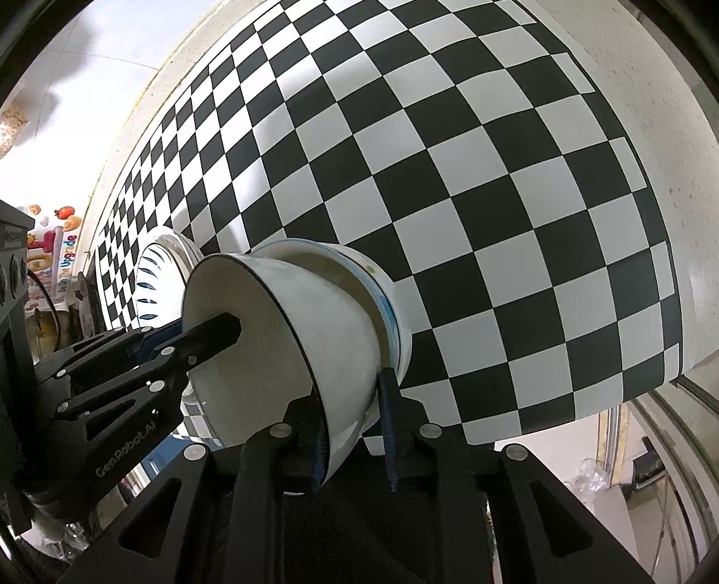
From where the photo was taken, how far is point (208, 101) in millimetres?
240

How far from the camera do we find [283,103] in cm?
20.0

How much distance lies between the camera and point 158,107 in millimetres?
285

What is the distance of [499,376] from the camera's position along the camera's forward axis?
0.16 metres

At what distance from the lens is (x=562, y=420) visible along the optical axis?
14.2 cm

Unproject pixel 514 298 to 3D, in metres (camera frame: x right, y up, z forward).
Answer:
(0.094, -0.003, 0.152)

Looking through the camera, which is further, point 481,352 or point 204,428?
point 204,428

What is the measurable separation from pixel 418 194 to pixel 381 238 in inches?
1.51

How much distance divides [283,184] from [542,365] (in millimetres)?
231

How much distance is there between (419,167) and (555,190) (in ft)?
0.29

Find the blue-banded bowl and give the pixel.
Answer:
(390,311)

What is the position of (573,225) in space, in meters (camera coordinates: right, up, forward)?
(0.129, 0.042, 0.129)

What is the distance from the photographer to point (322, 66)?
181 mm

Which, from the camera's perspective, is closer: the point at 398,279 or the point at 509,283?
the point at 509,283

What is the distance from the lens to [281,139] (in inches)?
8.08

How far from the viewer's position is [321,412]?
0.271ft

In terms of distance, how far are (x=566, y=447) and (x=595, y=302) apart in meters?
1.02

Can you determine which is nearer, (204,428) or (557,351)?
(557,351)
